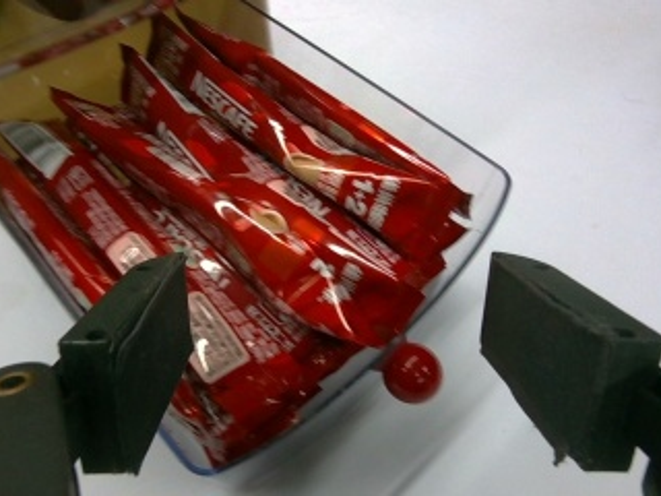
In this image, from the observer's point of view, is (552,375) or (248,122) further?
(248,122)

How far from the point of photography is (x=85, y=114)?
15.3 centimetres

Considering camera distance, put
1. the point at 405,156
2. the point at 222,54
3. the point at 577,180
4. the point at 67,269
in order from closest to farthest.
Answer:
the point at 67,269 → the point at 405,156 → the point at 222,54 → the point at 577,180

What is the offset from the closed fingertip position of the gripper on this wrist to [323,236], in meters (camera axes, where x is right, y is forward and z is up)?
(-0.005, 0.022, 0.011)

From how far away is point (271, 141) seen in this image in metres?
0.16

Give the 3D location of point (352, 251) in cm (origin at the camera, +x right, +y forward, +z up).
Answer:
(0.6, 13.4, -0.1)

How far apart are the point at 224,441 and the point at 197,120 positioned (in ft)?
0.36

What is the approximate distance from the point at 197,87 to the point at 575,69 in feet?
0.79

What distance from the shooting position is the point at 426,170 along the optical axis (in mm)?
143

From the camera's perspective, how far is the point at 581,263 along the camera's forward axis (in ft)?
0.64

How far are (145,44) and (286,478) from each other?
0.18 m

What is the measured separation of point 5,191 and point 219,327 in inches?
3.24

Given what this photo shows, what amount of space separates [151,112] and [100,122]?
0.02 m

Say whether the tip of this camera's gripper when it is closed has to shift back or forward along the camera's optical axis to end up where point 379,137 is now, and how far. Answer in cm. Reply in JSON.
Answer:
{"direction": "forward", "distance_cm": 3.9}

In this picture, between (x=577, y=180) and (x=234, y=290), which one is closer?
(x=234, y=290)

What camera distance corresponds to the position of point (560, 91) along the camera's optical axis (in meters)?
0.28

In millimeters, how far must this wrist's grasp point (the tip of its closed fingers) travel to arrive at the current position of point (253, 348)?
31

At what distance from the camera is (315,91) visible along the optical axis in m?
0.17

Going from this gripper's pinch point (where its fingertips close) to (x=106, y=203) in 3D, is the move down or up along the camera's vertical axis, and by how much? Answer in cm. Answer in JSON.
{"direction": "up", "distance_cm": 2.2}

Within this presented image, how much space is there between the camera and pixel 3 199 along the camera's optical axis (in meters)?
0.14

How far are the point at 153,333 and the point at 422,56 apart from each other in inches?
11.54

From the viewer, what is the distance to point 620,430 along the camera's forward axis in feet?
0.23

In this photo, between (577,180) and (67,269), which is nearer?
(67,269)

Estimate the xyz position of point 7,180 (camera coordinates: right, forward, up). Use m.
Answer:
(-0.101, 0.133, 0.021)

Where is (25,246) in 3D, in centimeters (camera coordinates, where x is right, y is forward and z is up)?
(-9.5, 13.3, 0.0)

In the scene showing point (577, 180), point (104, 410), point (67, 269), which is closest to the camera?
point (104, 410)

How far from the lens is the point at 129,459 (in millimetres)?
65
